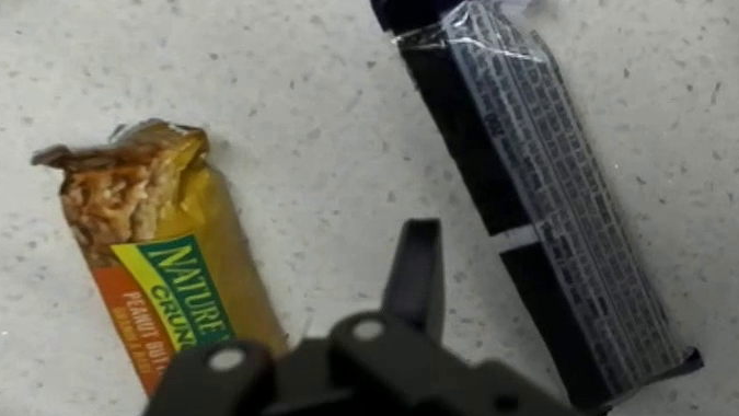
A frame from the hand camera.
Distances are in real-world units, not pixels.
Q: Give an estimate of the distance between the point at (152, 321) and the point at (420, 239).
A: Roughly 132 mm
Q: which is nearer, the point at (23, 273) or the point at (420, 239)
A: The point at (420, 239)
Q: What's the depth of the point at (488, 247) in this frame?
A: Roughly 248 mm
